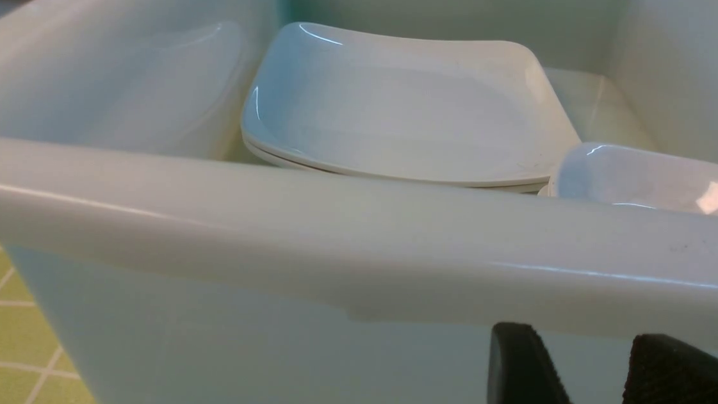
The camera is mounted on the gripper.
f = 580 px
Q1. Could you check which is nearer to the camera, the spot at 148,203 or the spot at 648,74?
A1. The spot at 148,203

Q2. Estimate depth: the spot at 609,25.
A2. Approx. 0.560 m

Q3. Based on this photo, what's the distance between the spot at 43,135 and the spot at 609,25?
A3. Approx. 0.521 m

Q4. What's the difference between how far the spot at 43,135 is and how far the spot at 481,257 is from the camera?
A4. Approx. 0.085 m

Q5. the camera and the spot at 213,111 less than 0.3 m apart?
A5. Nope

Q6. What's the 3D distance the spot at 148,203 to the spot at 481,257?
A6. Approx. 0.075 m

